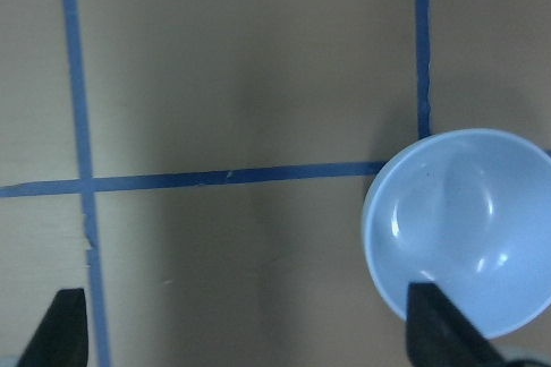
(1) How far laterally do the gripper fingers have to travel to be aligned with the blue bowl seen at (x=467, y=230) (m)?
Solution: right by 0.175 m
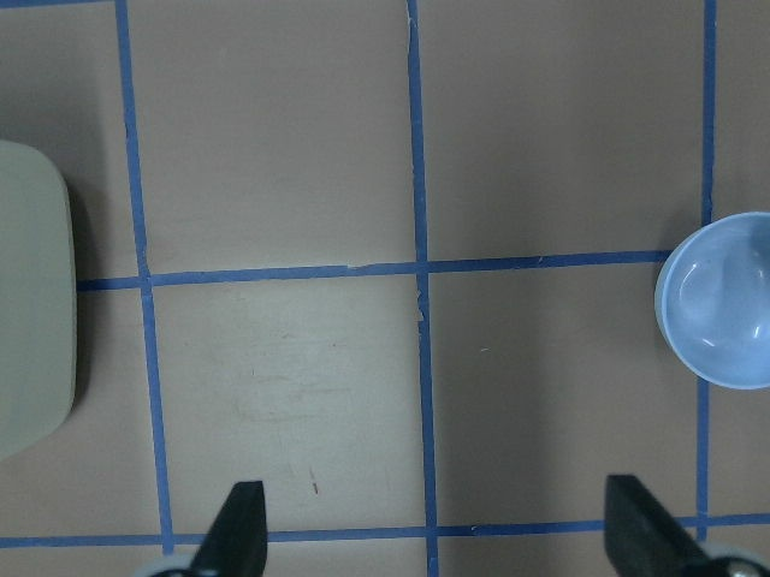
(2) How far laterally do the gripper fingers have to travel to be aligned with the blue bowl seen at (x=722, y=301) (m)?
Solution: right by 0.268 m
